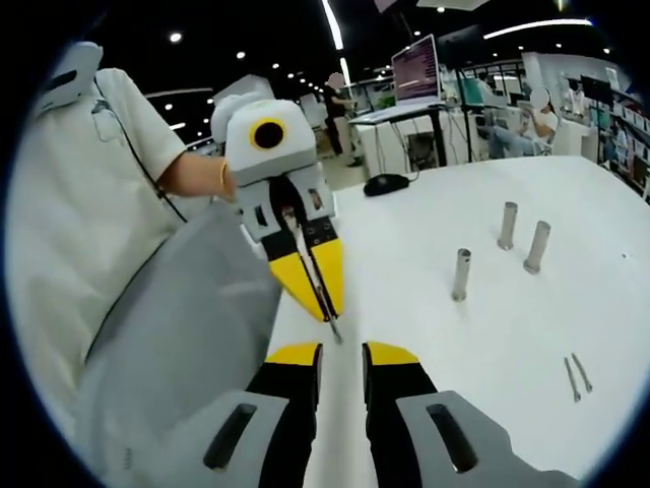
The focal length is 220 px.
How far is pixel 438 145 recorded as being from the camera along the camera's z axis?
2.425ft

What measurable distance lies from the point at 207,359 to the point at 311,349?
0.174 metres

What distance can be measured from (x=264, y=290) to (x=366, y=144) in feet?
6.544

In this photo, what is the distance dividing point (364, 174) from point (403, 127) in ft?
4.379

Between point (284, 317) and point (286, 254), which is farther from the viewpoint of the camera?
point (284, 317)

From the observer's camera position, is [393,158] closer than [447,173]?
No

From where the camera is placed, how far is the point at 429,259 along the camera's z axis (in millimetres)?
267

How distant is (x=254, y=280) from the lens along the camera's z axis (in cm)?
30.1

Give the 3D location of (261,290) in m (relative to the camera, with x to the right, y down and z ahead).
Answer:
(-0.108, 0.062, 0.300)

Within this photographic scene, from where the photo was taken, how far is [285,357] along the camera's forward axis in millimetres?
90

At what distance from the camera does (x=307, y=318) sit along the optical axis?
9.82 inches

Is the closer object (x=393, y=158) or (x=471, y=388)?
(x=471, y=388)

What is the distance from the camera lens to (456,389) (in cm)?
13.1

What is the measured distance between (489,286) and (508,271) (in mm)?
40

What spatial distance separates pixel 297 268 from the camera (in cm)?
13.1

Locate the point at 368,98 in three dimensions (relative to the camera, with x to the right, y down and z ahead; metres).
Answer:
(0.761, -3.470, 4.062)

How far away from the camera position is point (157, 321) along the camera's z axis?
0.533 feet
